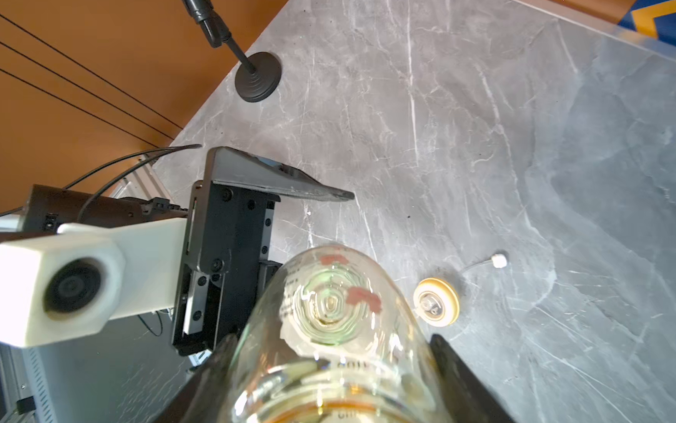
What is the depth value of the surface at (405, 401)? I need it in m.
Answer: 0.070 m
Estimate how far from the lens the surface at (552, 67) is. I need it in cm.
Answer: 40.6 cm
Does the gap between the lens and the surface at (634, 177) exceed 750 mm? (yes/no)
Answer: No
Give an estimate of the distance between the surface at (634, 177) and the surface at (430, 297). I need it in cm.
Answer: 31.1 cm
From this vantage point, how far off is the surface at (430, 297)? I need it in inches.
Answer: 14.0 in
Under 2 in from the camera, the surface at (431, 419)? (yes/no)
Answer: No
